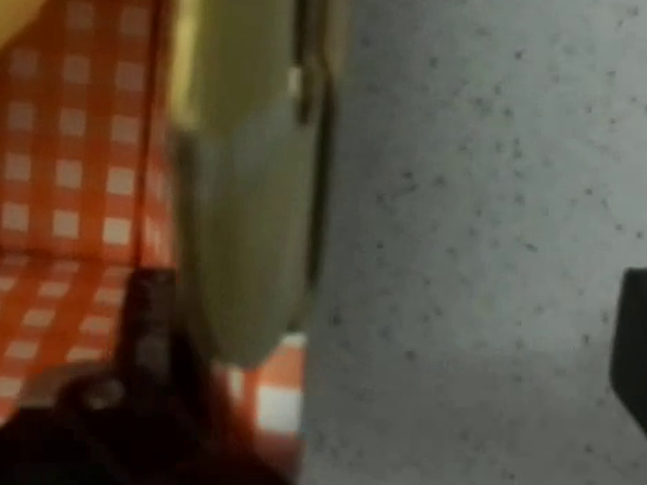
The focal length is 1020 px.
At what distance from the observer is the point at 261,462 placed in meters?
0.102

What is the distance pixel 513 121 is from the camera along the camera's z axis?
0.207m

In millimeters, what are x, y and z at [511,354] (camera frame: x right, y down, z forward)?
(38, 23, 217)

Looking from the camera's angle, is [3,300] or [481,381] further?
[481,381]

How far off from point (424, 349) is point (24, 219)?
87mm

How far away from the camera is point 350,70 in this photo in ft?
0.668

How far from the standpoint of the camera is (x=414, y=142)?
8.15 inches

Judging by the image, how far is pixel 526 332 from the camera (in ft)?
0.710

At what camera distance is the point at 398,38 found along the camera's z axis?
0.665 feet

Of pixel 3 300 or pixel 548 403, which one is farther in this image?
pixel 548 403

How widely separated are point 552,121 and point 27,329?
4.29 inches

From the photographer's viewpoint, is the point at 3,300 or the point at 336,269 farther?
the point at 336,269

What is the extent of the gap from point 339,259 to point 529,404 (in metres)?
0.049

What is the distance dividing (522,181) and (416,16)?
0.039 m

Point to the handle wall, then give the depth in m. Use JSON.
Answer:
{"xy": [254, 32], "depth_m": 0.084}

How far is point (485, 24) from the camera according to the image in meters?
0.202

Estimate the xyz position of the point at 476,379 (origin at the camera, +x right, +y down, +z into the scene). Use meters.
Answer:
(0.031, 0.028, 0.218)

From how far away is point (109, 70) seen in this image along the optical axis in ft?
0.651
